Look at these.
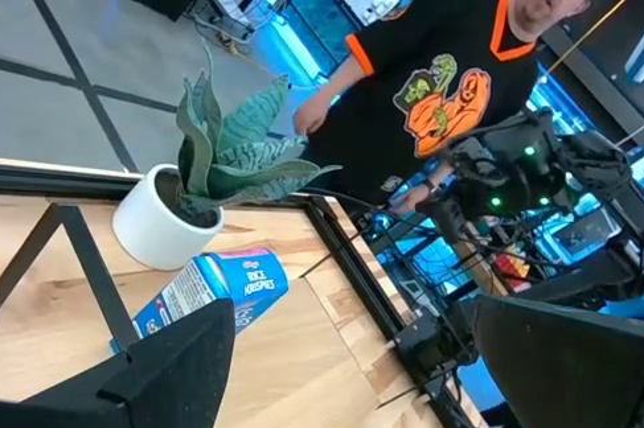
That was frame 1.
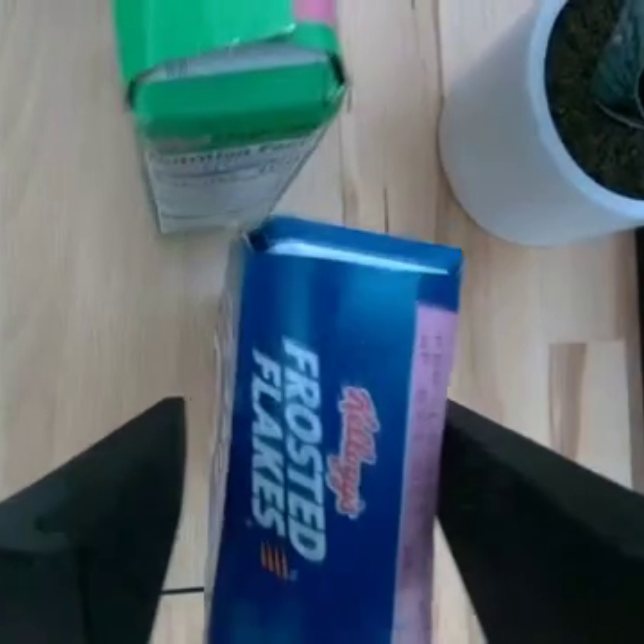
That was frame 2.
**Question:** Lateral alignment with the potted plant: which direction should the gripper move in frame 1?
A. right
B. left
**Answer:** B.

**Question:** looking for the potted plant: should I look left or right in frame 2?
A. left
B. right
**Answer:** B.

